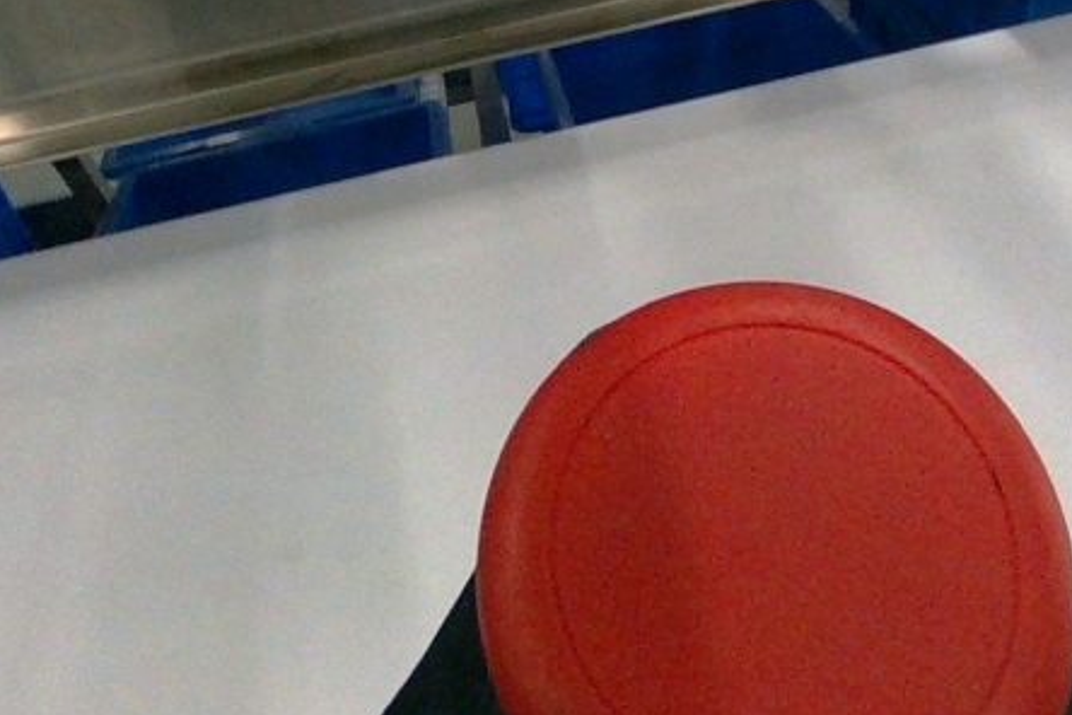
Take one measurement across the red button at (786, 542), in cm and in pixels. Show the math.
Physical span ≈ 3.8 cm
Edge pixels: (479, 542), (1068, 542)
Span in the image = 1068 - 479 = 589 px
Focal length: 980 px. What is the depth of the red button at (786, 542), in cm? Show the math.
Depth = focal length * physical span / span in the image = 980 * 3.8 / 589 = 6.3 cm
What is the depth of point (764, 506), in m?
0.065
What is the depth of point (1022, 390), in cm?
39.4
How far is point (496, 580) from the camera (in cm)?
6.1
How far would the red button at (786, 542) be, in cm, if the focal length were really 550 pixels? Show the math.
Depth = focal length * physical span / span in the image = 550 * 3.8 / 589 = 3.5 cm
